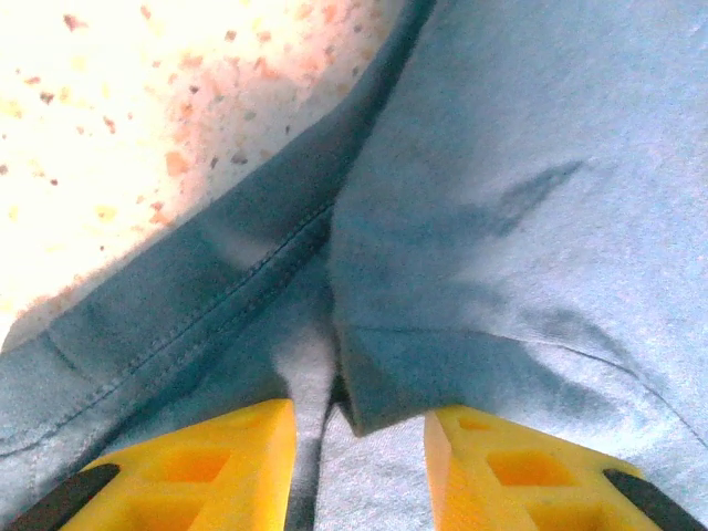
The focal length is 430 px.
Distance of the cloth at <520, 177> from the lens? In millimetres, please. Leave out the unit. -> 107
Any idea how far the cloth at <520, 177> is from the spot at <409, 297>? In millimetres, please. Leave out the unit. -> 41
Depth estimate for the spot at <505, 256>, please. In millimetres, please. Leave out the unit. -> 109
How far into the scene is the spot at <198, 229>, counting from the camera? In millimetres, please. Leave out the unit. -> 91
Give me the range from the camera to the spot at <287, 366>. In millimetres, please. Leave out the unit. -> 99
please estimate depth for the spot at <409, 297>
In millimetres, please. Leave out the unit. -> 103
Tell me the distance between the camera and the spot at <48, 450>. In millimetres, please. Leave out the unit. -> 94
